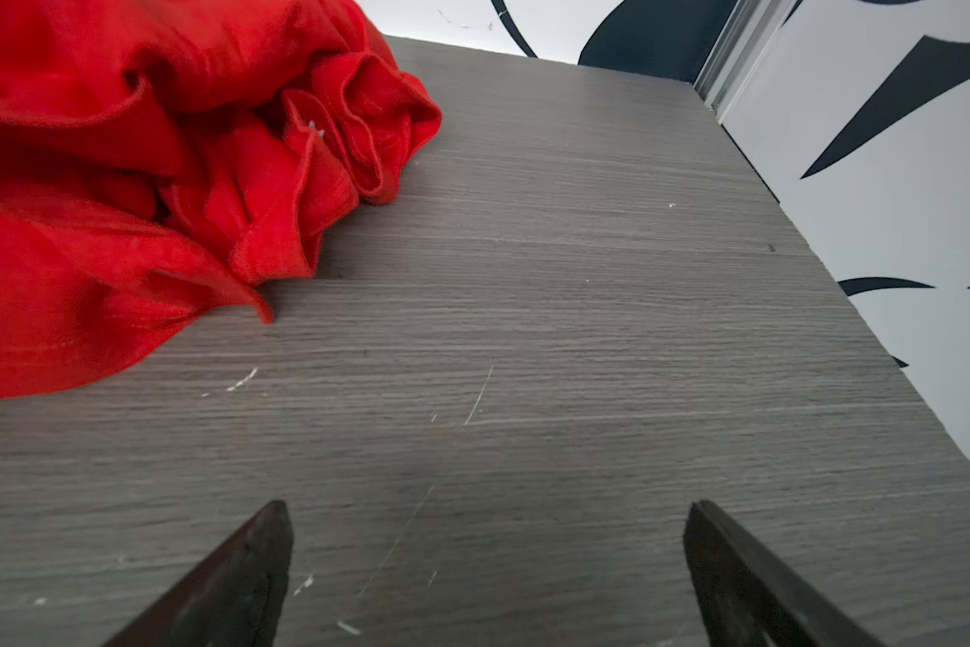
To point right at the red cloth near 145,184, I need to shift thirteen centimetres to the left and five centimetres up.
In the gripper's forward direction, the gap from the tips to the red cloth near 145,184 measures ten centimetres.
